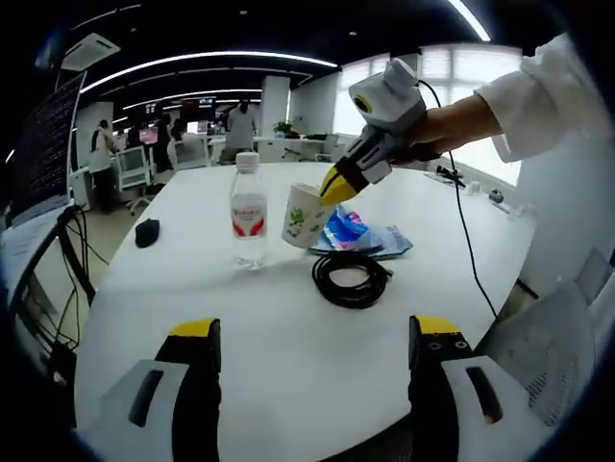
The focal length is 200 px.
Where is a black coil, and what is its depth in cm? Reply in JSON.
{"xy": [356, 297], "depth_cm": 27.1}
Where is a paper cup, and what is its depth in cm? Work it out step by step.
Position in the image: (306, 218)
Opposite edges: (287, 207), (323, 227)
Apparent size = √((323 − 287)² + (227 − 207)²) = 41 px
True size ≈ 5.9 cm
Distance from the camera = focal length × true size / apparent size = 200 × 5.9 / 41 = 28.8 cm
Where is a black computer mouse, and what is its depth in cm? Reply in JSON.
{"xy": [146, 231], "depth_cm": 32.0}
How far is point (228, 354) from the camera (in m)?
0.179
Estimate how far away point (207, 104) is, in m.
2.441
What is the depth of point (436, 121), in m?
0.182
